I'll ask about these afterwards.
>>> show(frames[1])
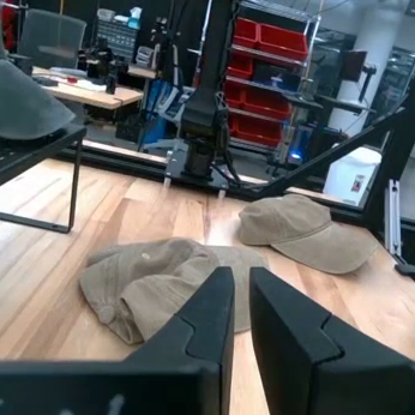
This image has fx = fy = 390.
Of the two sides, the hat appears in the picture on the right.
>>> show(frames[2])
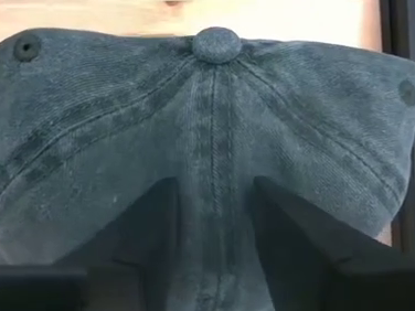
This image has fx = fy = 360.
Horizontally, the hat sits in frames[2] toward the left.
